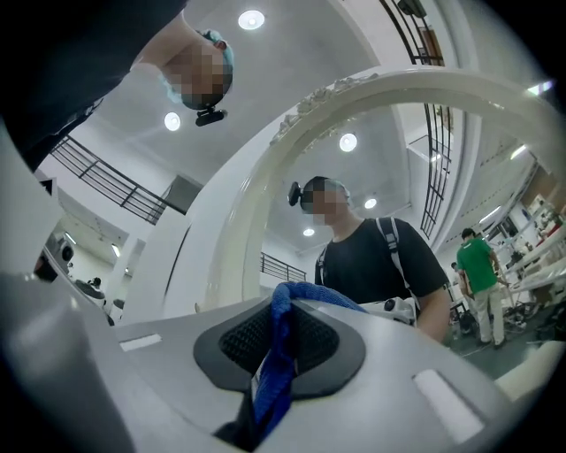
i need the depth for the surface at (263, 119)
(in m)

Maybe 2.711 meters.

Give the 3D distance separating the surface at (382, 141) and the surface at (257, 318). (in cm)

They're about 455.5 centimeters apart.

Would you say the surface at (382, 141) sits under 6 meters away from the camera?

yes

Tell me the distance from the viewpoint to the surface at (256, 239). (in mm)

220 millimeters or so.

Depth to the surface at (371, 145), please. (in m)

Estimated at 2.939 meters.

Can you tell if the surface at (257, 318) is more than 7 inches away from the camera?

no

